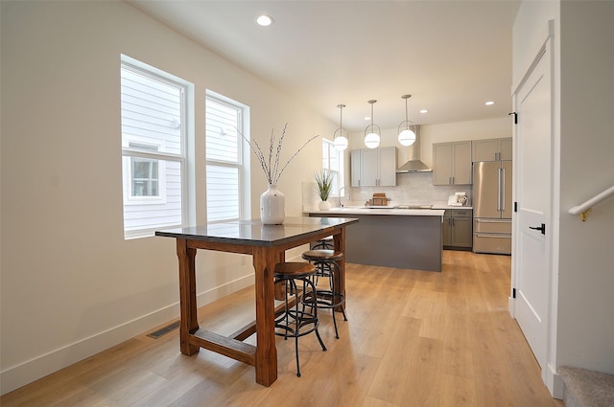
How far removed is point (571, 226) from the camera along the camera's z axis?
157 cm

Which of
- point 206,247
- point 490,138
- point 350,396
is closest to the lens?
point 350,396

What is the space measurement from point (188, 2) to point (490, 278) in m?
4.64

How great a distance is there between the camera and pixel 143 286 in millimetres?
2486

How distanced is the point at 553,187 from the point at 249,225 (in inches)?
82.5

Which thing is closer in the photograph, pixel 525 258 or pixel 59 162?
pixel 59 162

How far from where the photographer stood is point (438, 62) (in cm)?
340

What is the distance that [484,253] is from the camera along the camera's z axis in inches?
217

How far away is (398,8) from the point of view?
7.90 ft

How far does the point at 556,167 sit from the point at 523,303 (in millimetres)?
1328

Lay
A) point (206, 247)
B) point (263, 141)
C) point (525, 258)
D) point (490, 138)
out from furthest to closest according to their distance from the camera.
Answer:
point (490, 138)
point (263, 141)
point (525, 258)
point (206, 247)

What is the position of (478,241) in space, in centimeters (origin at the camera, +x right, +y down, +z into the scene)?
(328, 74, 554)

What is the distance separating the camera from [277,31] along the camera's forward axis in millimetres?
2736

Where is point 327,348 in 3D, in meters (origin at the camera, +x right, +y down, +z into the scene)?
(0.16, 1.09, 2.18)

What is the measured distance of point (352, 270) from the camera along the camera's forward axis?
14.4 feet

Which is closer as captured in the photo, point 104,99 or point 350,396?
point 350,396

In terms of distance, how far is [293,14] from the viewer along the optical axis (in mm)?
2492

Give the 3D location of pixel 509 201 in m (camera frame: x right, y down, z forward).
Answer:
(3.68, -0.03, 5.25)

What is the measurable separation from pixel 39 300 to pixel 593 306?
10.8 ft

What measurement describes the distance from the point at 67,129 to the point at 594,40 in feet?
10.6

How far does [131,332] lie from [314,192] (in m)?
3.61

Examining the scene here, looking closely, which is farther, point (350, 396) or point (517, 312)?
point (517, 312)

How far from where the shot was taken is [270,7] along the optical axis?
2389 mm
